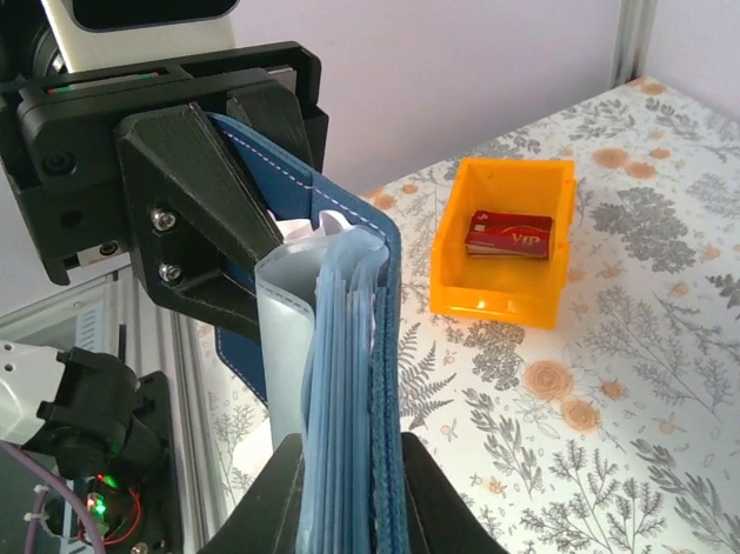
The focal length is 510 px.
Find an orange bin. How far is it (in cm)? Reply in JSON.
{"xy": [530, 281], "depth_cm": 53.4}
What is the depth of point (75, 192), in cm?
13.9
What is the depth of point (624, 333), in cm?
47.3
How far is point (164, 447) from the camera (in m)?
0.495
